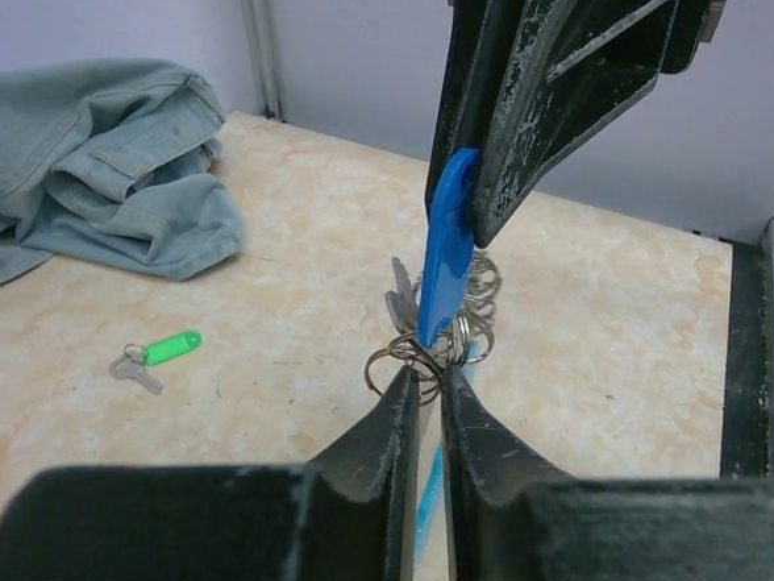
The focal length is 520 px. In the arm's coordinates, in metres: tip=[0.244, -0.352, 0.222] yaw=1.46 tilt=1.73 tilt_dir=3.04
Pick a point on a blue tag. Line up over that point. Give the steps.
Blue tag: pixel (449, 253)
Spot straight below the gripper: (431, 379)
Offset right in the image ≈ 0.004 m
Offset up in the image ≈ -0.010 m, after correcting for the viewing angle (in raw pixels, the point is above the landing spot)
Image right, in the arm's axes = (cos(yaw), sin(yaw)) = (cos(1.46), sin(1.46)) = (0.111, 0.994)
Image up, in the arm's axes = (-sin(yaw), cos(yaw)) = (-0.994, 0.111)
Move = offset right × image right + offset up × image up = 0.004 × (0.111, 0.994) + (-0.010) × (-0.994, 0.111) = (0.010, 0.003) m
Target = tip + move = (0.244, -0.352) + (0.010, 0.003) = (0.254, -0.349) m
Distance to move = √(0.010² + 0.003²) = 0.010 m
Lined up before the move (within 0.02 m)? 0.010 < 0.02, so yes
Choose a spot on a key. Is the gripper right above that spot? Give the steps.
Key: pixel (127, 365)
Spot straight below the gripper: (431, 379)
Offset right in the image ≈ -0.244 m
Offset up in the image ≈ 0.177 m
Image right, in the arm's axes = (cos(yaw), sin(yaw)) = (cos(1.46), sin(1.46)) = (0.111, 0.994)
Image up, in the arm's axes = (-sin(yaw), cos(yaw)) = (-0.994, 0.111)
Move = offset right × image right + offset up × image up = -0.244 × (0.111, 0.994) + 0.177 × (-0.994, 0.111) = (-0.203, -0.223) m
Target = tip + move = (0.244, -0.352) + (-0.203, -0.223) = (0.041, -0.575) m
Distance to move = √((-0.203)² + (-0.223)²) = 0.302 m
Lined up (within 0.02 m)? 0.302 ≥ 0.02, so no
